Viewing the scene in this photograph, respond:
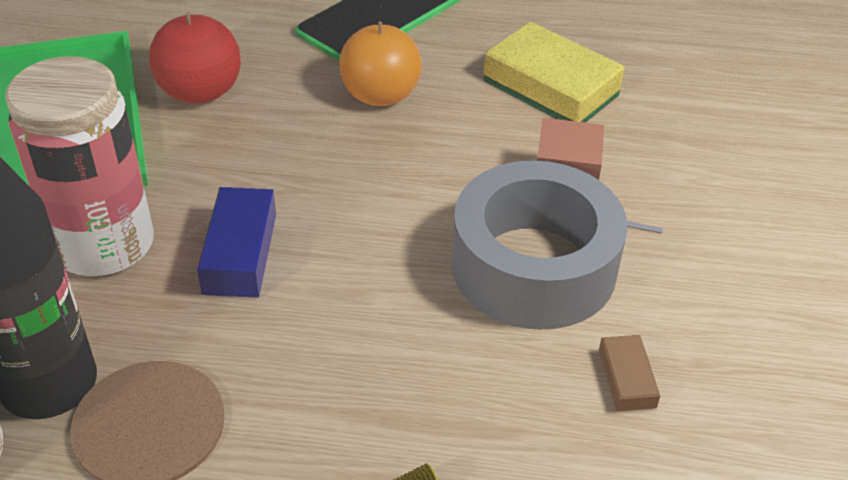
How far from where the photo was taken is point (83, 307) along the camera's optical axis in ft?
2.281

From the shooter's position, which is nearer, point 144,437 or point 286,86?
point 144,437

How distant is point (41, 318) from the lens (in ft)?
1.899

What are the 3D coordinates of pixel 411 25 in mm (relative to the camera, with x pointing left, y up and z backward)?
(11, 191, -929)

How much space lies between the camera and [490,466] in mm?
615

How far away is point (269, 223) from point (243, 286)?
5.7cm

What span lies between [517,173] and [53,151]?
0.305 m

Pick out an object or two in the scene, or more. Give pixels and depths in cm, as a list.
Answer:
- sponge (553,74): 84.1 cm

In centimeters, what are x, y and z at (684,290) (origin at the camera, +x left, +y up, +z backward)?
(-17.9, -3.5, -71.8)

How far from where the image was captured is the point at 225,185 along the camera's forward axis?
784 millimetres

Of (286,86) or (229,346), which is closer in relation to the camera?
(229,346)

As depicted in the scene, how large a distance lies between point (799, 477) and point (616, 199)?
213 millimetres

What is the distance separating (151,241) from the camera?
729 mm

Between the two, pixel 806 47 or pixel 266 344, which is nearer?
pixel 266 344

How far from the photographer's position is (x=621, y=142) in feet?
2.722

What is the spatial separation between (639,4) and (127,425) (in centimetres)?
61.2

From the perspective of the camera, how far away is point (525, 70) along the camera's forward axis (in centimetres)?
84.4

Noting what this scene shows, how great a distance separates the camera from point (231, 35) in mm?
833
